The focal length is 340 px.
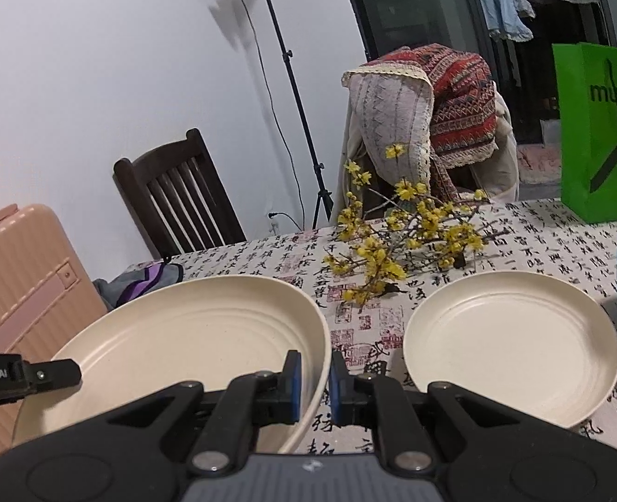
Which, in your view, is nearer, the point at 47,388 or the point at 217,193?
the point at 47,388

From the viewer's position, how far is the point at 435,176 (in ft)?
2.688

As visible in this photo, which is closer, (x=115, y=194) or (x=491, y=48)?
(x=115, y=194)

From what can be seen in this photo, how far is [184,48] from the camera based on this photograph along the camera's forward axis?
3.617 ft

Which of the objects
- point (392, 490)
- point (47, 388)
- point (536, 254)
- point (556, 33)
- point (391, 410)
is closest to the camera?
point (392, 490)

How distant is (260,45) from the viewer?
1.477m

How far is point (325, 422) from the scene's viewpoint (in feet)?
0.865

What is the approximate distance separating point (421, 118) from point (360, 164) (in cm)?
35.0

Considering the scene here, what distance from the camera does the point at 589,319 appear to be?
0.798ft

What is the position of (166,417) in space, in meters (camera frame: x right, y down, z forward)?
(-0.032, 0.037, 0.066)

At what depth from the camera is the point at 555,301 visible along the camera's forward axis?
11.24 inches

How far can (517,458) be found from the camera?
0.046m

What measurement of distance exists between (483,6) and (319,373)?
2818 millimetres

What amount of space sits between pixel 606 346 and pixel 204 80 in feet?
4.801

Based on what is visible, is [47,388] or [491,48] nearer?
[47,388]

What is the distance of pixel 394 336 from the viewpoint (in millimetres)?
337

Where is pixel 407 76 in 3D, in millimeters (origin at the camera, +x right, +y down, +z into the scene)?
(275, -495, 854)

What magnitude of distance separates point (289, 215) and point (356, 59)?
932mm

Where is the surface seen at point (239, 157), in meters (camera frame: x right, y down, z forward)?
(-0.306, -0.417, 1.481)

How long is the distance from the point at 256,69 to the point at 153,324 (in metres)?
1.826

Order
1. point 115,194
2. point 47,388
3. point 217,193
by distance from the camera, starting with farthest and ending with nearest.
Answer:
point 217,193 → point 115,194 → point 47,388

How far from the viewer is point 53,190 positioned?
0.569 m

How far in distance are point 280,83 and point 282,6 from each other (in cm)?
42.9
